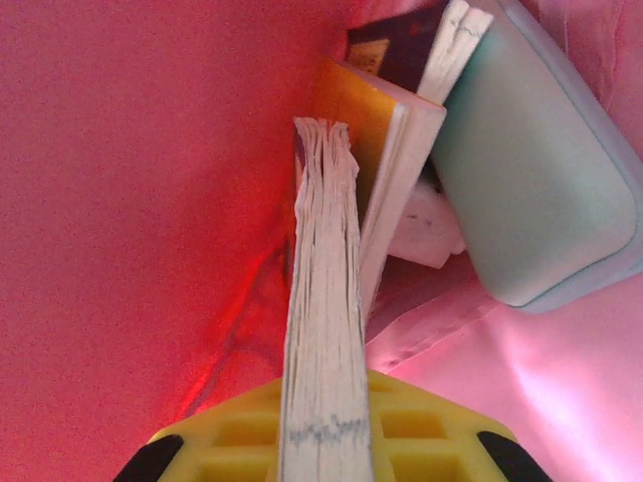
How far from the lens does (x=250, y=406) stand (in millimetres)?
73

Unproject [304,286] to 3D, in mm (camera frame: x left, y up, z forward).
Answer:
(3, -8, 71)

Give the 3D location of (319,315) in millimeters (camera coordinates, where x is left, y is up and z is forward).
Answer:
(0, -13, 68)

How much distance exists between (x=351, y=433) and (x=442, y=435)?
0.056ft

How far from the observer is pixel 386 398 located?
7.4cm

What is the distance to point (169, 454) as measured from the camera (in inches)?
2.31

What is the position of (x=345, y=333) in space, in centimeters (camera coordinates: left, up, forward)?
(-0.4, -1.6, 6.6)

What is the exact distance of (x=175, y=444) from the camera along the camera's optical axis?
0.200 feet

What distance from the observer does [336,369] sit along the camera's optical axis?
2.46 inches

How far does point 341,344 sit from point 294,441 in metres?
0.016

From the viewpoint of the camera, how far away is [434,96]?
168 mm

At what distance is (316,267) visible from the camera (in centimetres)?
7.4

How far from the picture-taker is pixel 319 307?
6.9cm

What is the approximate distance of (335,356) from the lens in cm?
6.4
